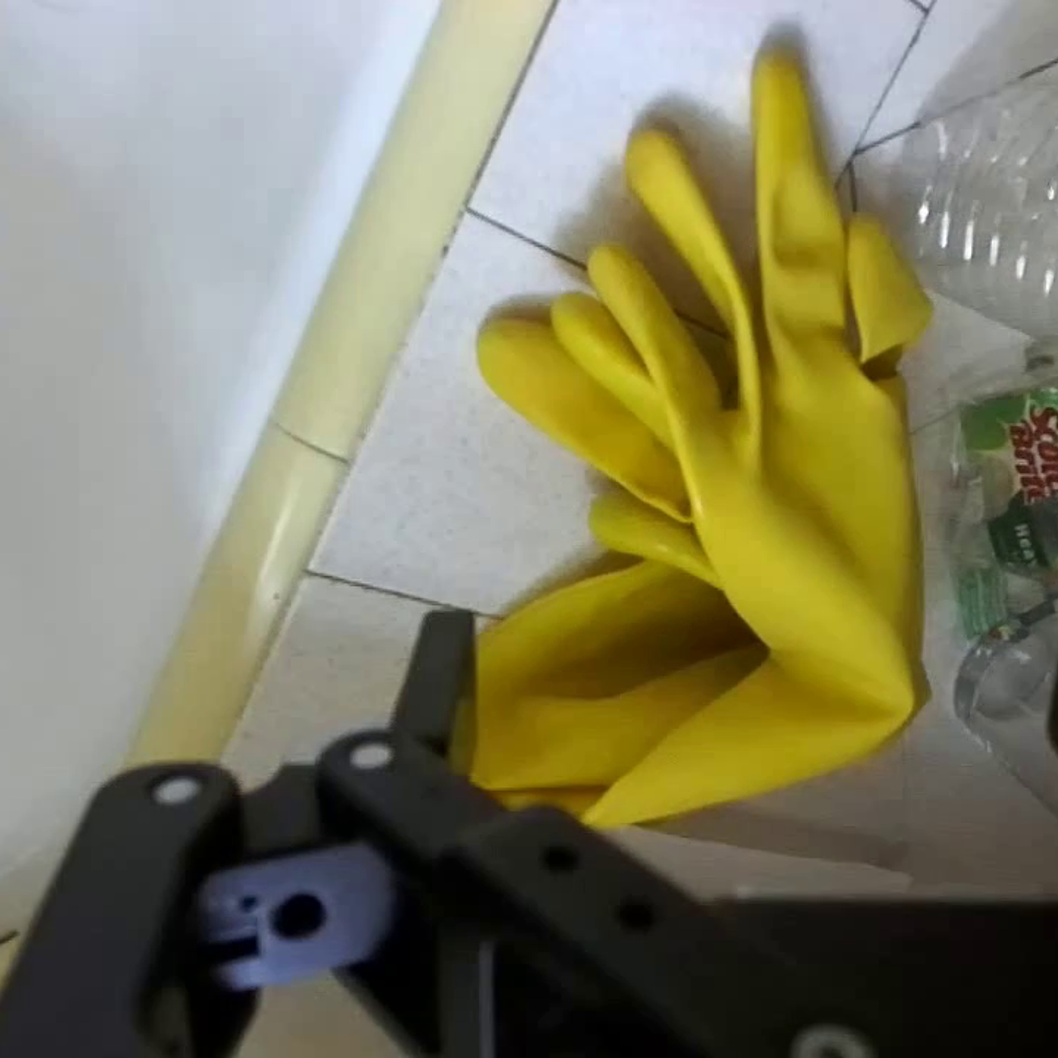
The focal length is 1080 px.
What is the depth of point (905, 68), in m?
0.322
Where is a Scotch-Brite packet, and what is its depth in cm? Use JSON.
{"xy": [1035, 485], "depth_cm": 41.0}
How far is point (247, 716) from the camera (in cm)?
32.1
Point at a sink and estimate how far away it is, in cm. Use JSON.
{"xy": [8, 485], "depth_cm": 28.9}
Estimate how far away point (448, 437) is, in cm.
30.9
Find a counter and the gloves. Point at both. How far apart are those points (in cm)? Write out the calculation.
Counter: at (432, 456), depth ≈ 30.9 cm
Gloves: at (814, 529), depth ≈ 28.9 cm
Offset across the image ≈ 10.7 cm
Depth offset = 30.9 − 28.9 = 2.0 cm
Total distance = √(offset across the image² + depth offset²) = √(10.7² + 2.0²) = 10.9 cm
